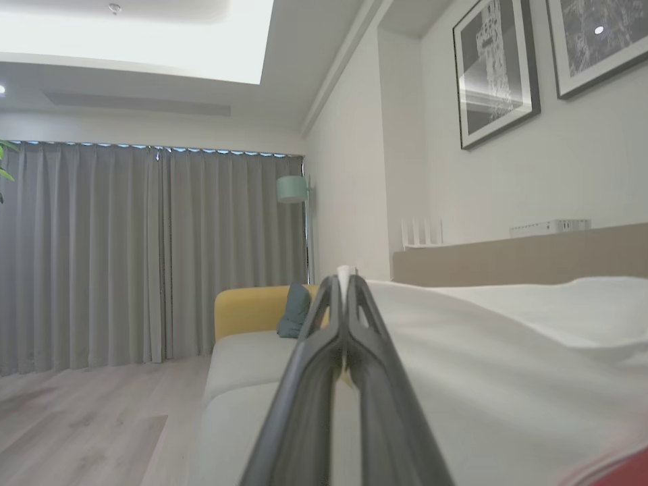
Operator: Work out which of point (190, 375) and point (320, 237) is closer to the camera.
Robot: point (190, 375)
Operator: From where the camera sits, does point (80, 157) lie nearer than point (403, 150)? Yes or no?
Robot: no
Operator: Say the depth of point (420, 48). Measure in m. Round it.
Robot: 1.9 m
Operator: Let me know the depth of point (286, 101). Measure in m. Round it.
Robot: 3.2 m
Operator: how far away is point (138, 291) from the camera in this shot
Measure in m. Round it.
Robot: 3.2 m
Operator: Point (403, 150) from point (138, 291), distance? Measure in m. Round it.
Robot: 2.8 m
